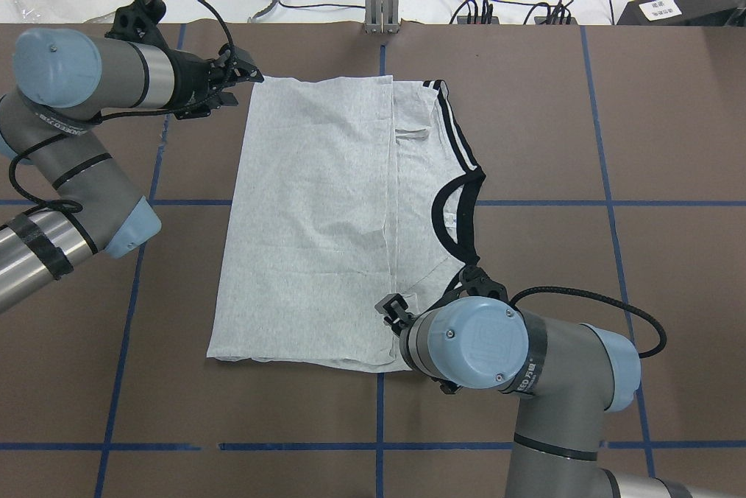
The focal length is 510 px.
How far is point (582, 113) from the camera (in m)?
0.972
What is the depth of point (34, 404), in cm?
77.0
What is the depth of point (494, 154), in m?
0.935
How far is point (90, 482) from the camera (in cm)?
73.4
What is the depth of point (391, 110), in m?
0.956
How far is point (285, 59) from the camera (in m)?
1.013
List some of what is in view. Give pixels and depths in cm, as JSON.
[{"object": "aluminium frame post", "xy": [380, 16], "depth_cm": 99.2}]
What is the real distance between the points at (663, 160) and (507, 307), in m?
0.680
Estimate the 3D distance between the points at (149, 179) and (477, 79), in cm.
63.1
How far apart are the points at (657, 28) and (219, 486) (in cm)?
115.6
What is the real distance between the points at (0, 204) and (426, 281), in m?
0.748
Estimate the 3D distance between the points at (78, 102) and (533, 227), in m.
0.677
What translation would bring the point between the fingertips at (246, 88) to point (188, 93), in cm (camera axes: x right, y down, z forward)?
-3.1, 5.8, -15.1
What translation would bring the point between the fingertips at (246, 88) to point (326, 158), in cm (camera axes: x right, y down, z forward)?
10.9, 8.6, 11.9
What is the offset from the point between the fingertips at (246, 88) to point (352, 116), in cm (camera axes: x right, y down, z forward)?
15.4, 0.5, 13.4
